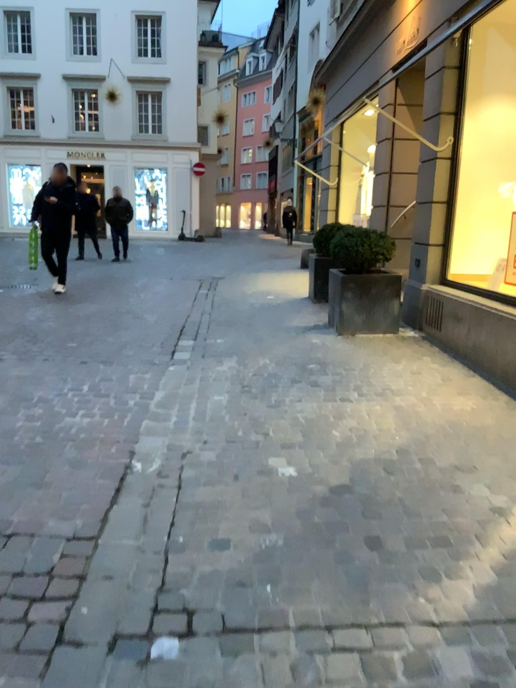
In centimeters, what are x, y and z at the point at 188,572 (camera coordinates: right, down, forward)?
(-24, 81, 198)

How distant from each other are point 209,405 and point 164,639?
1.99 meters

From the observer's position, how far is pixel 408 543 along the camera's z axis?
2148 millimetres

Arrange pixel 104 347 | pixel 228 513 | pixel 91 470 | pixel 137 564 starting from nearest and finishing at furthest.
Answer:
pixel 137 564, pixel 228 513, pixel 91 470, pixel 104 347

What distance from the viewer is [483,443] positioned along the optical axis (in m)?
3.06

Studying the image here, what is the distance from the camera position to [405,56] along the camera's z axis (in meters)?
4.08

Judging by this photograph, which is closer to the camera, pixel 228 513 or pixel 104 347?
pixel 228 513

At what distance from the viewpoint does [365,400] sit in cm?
370

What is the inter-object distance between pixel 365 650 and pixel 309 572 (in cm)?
38

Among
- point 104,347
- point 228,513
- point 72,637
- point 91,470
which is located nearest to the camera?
point 72,637

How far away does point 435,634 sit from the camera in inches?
66.7

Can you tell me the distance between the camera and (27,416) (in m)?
3.26

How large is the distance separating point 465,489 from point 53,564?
5.68ft

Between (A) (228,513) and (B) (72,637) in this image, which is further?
(A) (228,513)

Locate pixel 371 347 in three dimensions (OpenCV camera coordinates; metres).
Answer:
(0.98, 0.09, 4.96)

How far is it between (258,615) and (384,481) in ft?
3.46

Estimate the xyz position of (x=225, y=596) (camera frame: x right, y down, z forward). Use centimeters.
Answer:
(-10, 84, 185)

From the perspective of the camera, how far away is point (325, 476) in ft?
8.81

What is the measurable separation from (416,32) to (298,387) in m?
2.53

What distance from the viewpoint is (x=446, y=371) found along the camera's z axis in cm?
434

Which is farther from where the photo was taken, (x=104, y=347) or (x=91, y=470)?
(x=104, y=347)

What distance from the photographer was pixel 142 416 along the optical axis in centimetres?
340

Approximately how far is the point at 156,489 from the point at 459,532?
1281 mm
